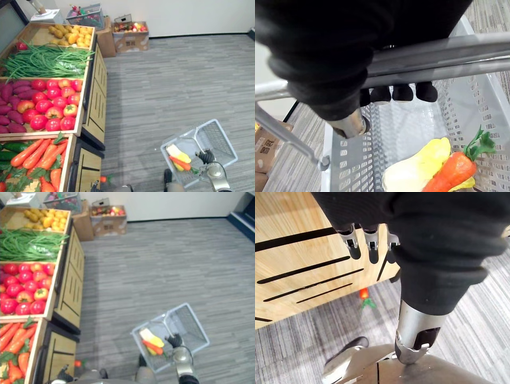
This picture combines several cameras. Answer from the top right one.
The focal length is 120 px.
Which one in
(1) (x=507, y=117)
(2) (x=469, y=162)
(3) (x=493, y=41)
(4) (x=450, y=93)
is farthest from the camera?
(4) (x=450, y=93)

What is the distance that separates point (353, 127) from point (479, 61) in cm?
9.6

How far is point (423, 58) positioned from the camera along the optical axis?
0.07 meters

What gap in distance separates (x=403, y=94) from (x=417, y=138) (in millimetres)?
264

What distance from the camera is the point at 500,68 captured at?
0.257ft

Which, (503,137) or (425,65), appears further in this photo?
(503,137)

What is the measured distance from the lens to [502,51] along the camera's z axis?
0.07 metres

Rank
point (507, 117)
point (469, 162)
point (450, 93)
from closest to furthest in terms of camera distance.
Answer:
point (507, 117) → point (469, 162) → point (450, 93)

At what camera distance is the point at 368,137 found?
321 mm

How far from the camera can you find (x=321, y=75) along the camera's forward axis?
0.160 feet

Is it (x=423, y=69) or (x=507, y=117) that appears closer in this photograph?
(x=423, y=69)

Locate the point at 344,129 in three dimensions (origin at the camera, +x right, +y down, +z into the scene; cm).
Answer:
(-2.4, 2.0, 8.4)

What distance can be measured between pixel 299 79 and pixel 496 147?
0.769ft

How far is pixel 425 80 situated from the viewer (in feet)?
0.28

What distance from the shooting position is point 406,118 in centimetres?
36.7

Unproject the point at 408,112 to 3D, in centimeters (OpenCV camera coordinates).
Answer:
(9.2, 3.5, 37.4)

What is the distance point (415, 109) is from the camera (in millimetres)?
374

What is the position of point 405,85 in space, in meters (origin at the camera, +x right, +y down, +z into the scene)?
(0.024, -0.014, 0.109)

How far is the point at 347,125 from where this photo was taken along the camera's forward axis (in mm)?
81

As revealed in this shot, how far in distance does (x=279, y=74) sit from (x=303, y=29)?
0.076 feet

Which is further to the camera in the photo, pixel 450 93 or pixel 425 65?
pixel 450 93

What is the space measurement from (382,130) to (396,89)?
0.874 feet

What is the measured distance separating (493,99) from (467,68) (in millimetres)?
125
